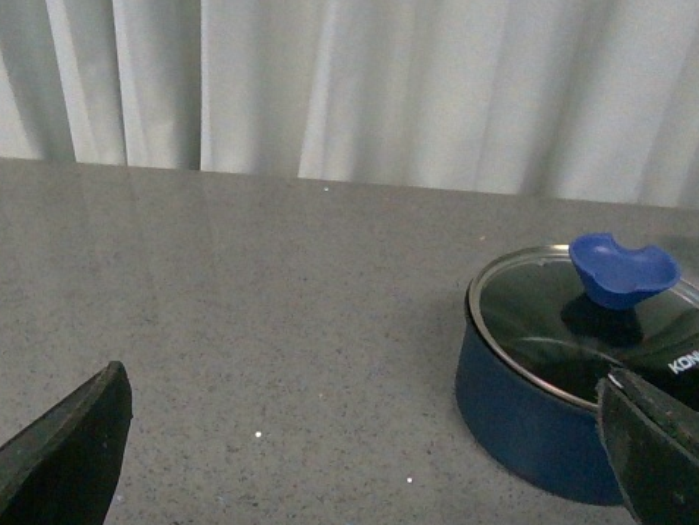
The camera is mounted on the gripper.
What's the camera's distance to the pot at <541, 417>? 33.8 cm.
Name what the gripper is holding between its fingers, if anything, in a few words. Nothing, the gripper is open
Camera distance of the point at <576, 76>? 67.8 cm.
Any idea how far the point at <153, 471> is from the point at <326, 267>? 26.8 cm.
Distance from the pot at <541, 417> to the point at <230, 113>? 51.1 cm.
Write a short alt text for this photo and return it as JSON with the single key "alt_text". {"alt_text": "A dark blue pot with a glass lid and a blue object on top, on a speckled grey surface in front of a pale curtain, seen between two dark gripper fingers."}
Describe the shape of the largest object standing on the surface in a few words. Round, like a short cylinder
